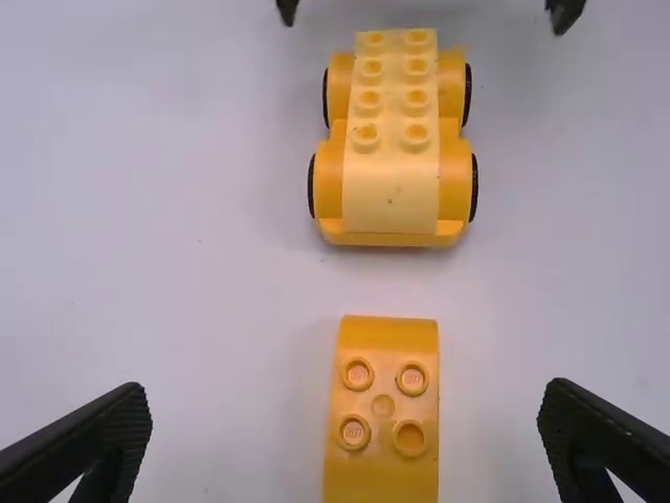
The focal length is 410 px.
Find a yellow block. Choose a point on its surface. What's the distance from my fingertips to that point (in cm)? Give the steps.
Where the fingertips would meet: pixel (346, 403), depth ≈ 9.5 cm
Yellow block: pixel (382, 445), depth ≈ 11.0 cm
Ahead = object depth - fingertip depth = 11.0 - 9.5 = 1.5 cm
Right of the fingertips ≈ 1.0 cm
Down from the fingertips ≈ 1.7 cm
Distance = sqrt(ahead^2 + right^2 + down^2) = sqrt(1.5^2 + 1.0^2 + 1.7^2) = 2.5 cm
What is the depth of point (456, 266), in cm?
15.5
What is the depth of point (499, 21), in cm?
21.3
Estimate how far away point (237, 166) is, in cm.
18.8
